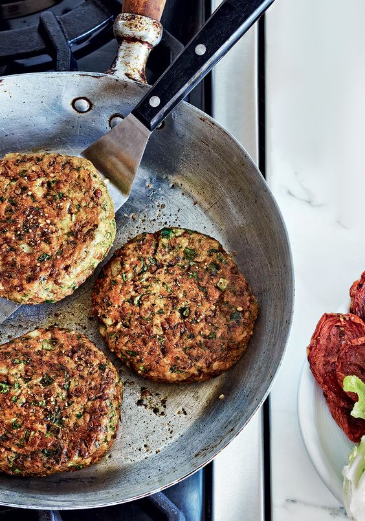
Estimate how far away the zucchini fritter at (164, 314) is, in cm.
62.6
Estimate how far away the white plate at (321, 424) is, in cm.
63.8
